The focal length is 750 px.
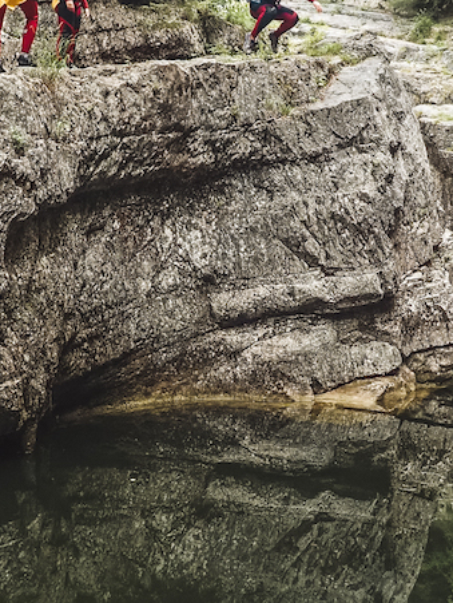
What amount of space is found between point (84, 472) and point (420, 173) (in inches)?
310

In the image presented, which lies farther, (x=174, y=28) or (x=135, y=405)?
(x=174, y=28)

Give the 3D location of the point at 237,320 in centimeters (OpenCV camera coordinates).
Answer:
(19, 27, 1161)

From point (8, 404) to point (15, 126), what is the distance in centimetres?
322

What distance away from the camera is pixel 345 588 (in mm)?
7141

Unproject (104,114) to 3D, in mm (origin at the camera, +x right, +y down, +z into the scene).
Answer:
(-1579, -2477, 9924)

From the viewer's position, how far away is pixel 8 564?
740cm

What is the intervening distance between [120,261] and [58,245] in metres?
1.04

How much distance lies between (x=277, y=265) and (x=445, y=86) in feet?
34.3

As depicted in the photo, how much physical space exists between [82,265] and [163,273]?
130 cm

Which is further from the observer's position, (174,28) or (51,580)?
(174,28)

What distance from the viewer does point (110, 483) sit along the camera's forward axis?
353 inches

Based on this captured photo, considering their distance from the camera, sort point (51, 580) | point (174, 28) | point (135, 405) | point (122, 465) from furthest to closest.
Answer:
point (174, 28) → point (135, 405) → point (122, 465) → point (51, 580)

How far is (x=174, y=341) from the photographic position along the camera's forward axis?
1138 centimetres

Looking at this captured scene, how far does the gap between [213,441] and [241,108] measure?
493 centimetres

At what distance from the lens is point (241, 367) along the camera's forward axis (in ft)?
37.7

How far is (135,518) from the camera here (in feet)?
27.4

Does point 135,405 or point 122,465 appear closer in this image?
point 122,465

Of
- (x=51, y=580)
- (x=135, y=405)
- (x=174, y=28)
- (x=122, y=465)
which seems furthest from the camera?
(x=174, y=28)

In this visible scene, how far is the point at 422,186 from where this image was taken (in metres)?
13.2

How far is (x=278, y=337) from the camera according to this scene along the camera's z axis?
38.1 ft

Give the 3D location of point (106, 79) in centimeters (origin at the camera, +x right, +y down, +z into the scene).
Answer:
(-159, -299, 1007)

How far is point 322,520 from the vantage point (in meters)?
8.30
